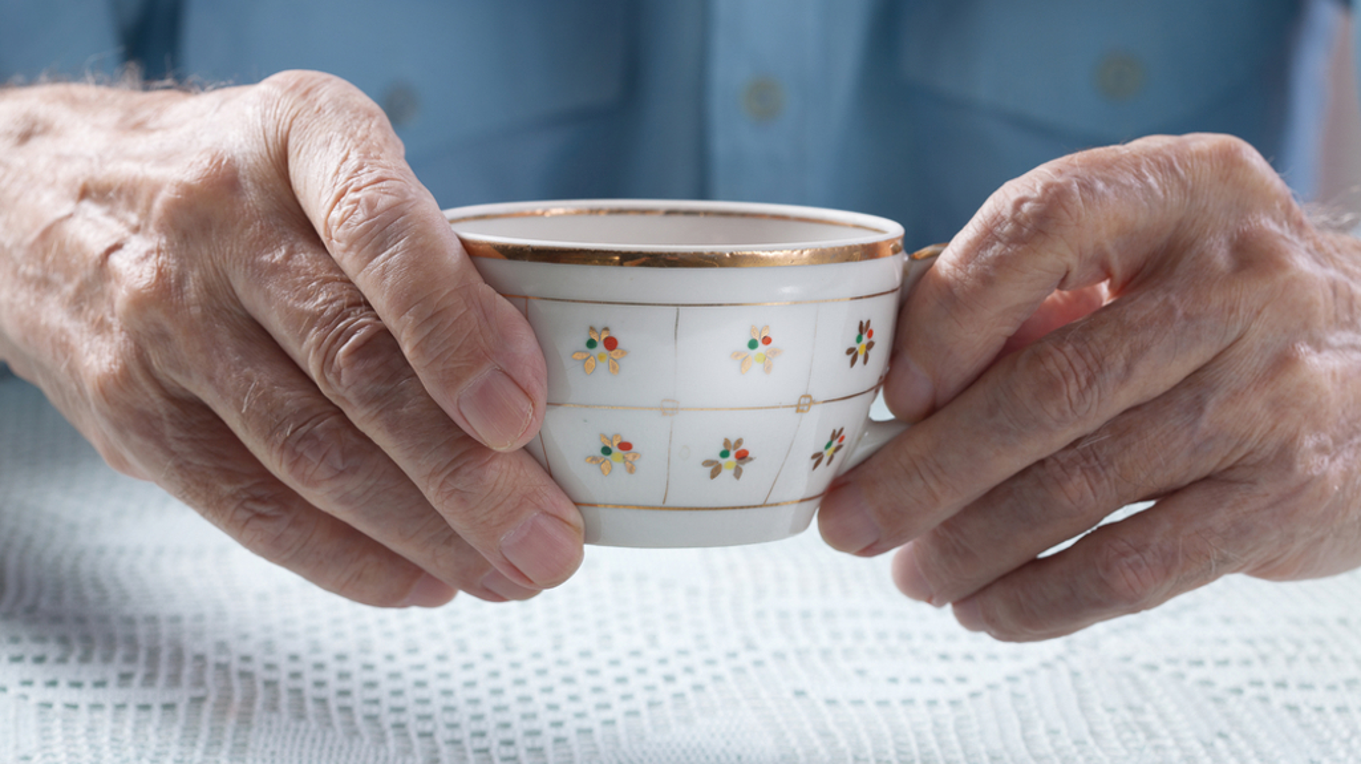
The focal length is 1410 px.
How wide does the hand have to open to take the teacup at column 699, row 356? No need to be exact. Tell me briefly. Answer: The width across the teacup at column 699, row 356 works out to 9 centimeters.
How far away does the teacup at column 699, row 356 sit from the point where this was shot? No need to be exact. Tell me briefly. Answer: The teacup at column 699, row 356 appears at a camera distance of 25 centimeters.
